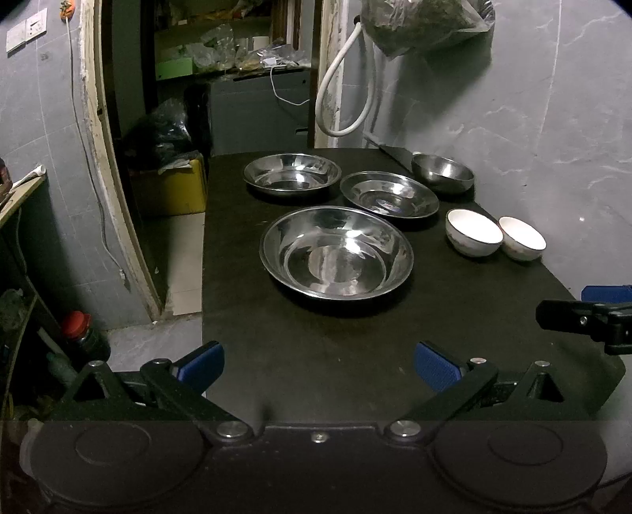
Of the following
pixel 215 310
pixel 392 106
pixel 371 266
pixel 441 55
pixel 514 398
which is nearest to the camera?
pixel 514 398

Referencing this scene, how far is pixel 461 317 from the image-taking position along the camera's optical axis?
0.26 m

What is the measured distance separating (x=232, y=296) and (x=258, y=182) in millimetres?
280

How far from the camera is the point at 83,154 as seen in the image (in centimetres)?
67.5

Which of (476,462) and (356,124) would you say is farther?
(356,124)

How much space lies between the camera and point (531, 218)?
0.38m

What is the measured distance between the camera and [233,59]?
5.282ft

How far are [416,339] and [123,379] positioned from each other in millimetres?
217

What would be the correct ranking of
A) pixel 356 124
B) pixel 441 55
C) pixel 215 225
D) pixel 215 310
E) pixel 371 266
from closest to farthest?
1. pixel 215 310
2. pixel 371 266
3. pixel 215 225
4. pixel 441 55
5. pixel 356 124

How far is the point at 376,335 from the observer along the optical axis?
238 millimetres

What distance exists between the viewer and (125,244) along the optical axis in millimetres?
913

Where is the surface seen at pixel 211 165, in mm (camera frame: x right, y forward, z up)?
(-234, 577, 228)

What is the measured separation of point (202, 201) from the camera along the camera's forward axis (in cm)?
175.7

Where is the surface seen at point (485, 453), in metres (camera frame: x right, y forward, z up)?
(0.034, 0.044, -0.037)

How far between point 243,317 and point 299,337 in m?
0.05

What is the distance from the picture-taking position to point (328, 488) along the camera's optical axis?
0.137ft

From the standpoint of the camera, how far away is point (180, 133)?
1.58 metres

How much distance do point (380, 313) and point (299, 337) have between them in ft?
0.25

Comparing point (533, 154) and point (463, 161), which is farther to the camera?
point (463, 161)

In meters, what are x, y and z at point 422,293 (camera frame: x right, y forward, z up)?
(0.103, 0.284, -0.022)

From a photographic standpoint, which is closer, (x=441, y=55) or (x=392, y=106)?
(x=441, y=55)

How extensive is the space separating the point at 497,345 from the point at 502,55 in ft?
1.57

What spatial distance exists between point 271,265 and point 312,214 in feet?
0.38
